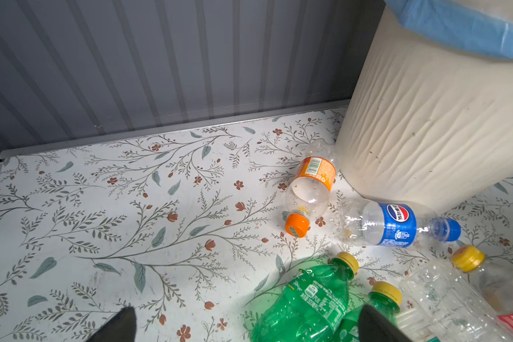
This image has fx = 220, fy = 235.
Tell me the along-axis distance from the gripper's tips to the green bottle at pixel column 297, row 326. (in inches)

3.5 inches

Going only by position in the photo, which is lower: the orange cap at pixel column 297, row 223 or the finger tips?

the finger tips

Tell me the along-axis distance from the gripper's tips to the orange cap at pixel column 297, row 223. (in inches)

7.3 inches

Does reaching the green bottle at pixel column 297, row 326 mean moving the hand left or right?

right

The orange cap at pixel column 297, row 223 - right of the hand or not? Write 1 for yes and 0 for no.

1

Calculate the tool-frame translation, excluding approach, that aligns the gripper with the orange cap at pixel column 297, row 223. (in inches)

right 2.8 inches, then down 3.2 inches

